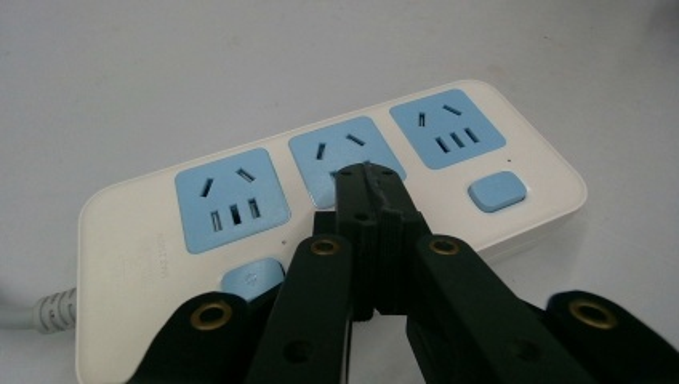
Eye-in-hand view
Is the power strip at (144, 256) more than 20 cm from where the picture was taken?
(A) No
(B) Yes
(A)
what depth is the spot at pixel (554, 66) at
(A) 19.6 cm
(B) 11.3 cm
(A)
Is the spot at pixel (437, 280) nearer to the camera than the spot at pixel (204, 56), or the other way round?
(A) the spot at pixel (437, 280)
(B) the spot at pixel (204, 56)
(A)
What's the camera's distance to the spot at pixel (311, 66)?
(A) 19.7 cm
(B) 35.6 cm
(A)
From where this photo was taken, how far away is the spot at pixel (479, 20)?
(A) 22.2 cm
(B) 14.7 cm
(A)
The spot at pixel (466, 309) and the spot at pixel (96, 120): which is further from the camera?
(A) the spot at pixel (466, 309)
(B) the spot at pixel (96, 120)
(B)
